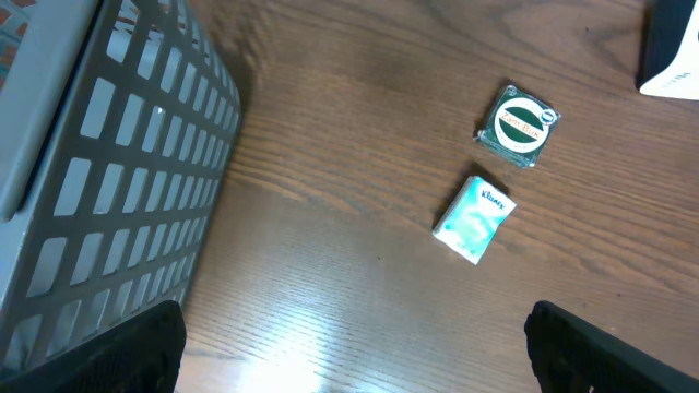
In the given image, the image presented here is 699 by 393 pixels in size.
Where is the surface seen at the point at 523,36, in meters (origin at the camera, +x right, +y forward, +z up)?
(0.188, 0.387, 0.177)

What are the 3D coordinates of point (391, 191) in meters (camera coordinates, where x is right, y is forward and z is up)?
(0.042, 0.382, 0.006)

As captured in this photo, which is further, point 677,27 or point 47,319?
point 677,27

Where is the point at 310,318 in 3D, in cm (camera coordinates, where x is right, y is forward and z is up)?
(-4.5, 37.8, -12.9)

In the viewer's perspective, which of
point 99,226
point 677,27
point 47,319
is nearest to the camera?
point 47,319

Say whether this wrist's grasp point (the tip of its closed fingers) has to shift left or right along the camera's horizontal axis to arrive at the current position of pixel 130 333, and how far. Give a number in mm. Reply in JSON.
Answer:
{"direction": "left", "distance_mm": 48}

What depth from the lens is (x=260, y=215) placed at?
38.3 cm

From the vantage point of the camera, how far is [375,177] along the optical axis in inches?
15.08

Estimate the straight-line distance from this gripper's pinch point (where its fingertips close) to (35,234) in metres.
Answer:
0.134

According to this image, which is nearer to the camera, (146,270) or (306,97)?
(146,270)

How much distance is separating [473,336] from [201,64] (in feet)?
1.178

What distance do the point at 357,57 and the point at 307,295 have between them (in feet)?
0.867

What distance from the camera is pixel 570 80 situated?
384mm

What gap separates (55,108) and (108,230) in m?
0.079

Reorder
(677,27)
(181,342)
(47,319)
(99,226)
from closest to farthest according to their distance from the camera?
(181,342) < (47,319) < (99,226) < (677,27)

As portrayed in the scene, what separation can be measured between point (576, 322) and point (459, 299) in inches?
12.48

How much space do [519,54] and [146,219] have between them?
39.3 cm

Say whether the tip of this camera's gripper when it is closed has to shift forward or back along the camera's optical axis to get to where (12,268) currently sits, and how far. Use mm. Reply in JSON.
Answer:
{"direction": "forward", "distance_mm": 38}

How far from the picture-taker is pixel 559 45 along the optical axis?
38.5cm

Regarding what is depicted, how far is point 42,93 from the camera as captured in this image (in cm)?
12.8

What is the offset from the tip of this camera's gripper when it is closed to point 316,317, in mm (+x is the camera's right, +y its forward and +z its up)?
(-38, 283, -94)

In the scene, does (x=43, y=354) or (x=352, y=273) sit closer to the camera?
(x=43, y=354)

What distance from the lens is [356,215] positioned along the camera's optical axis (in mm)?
382

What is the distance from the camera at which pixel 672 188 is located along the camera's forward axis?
14.84 inches

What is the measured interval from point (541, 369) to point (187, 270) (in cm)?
32.5

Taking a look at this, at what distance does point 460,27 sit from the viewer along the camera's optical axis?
388mm

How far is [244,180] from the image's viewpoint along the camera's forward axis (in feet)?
1.264
